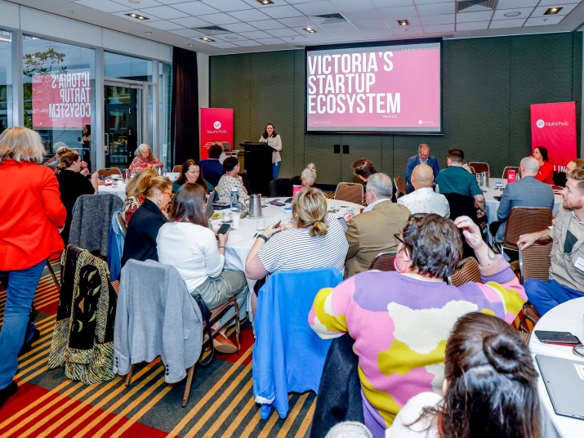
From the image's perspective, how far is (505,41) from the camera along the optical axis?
9659 mm

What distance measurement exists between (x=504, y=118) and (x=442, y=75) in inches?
66.2

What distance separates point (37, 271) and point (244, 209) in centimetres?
211

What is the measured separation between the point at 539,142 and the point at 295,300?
862 centimetres

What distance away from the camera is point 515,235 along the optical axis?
4.52 meters

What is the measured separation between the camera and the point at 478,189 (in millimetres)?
5263

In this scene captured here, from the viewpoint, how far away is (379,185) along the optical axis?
3739 mm

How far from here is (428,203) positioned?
14.5 feet

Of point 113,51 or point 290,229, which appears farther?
point 113,51

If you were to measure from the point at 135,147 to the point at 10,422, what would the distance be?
8777mm

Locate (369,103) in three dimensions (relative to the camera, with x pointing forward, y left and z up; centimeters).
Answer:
(1028, -173, 257)

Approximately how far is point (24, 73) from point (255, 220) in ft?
19.6

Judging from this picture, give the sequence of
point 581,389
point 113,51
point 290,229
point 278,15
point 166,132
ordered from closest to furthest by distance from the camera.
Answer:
point 581,389 → point 290,229 → point 278,15 → point 113,51 → point 166,132

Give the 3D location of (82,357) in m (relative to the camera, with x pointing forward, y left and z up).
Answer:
(2.95, 1.34, -0.88)

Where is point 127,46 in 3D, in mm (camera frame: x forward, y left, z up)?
(9746, 3457, 3622)

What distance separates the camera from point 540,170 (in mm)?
7281

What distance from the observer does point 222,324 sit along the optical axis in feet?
11.2

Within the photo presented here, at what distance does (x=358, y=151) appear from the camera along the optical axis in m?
11.1

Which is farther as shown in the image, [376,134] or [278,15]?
[376,134]

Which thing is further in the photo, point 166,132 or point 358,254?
point 166,132

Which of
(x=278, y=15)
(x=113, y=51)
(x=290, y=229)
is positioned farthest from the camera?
(x=113, y=51)

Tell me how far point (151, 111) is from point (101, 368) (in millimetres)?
9016

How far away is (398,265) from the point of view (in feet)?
5.64
